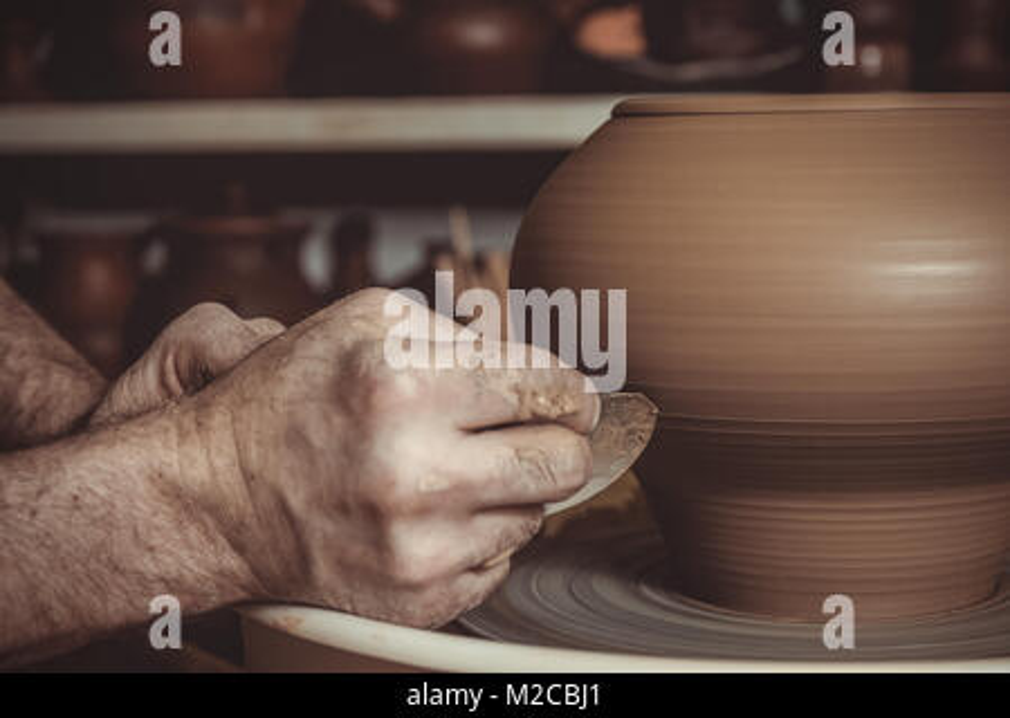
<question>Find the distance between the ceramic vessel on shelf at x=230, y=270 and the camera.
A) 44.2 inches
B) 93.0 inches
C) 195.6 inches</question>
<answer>B</answer>
